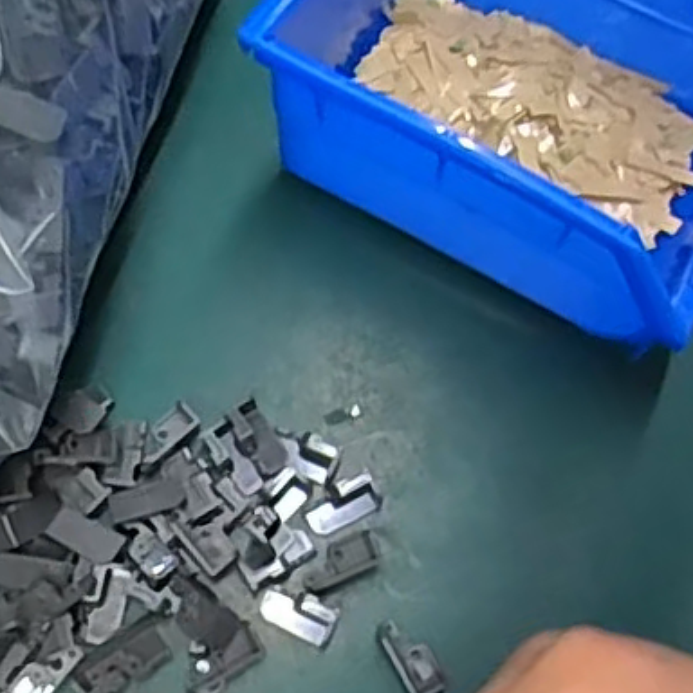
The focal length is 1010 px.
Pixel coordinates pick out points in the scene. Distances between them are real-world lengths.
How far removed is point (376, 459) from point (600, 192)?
110 mm

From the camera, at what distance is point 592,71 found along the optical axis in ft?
1.09

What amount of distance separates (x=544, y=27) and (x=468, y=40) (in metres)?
0.03

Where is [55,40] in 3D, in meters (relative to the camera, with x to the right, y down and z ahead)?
(-0.075, -0.078, 0.256)

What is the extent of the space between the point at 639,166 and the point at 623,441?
89mm

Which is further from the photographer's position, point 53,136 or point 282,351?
point 282,351

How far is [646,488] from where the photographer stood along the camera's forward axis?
0.30 m

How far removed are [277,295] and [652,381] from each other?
117 mm

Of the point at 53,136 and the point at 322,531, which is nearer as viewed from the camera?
the point at 53,136

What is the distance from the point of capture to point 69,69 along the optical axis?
258mm

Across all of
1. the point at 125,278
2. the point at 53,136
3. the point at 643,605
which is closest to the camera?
the point at 53,136

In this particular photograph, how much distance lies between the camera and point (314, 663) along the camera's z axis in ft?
0.90

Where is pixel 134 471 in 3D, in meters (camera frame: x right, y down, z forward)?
(-0.060, 0.035, 0.280)

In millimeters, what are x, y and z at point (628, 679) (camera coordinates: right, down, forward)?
(47, 56, 170)

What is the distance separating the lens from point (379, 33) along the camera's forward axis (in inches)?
13.39

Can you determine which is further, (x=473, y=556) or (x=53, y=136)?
(x=473, y=556)

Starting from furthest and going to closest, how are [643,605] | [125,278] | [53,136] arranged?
1. [125,278]
2. [643,605]
3. [53,136]

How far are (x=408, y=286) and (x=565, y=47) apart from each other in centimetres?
9.7

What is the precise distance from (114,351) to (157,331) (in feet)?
0.05

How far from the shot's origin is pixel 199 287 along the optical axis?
1.033ft

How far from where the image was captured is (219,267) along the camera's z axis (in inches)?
12.50

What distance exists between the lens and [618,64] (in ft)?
1.10

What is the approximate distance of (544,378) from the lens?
305mm
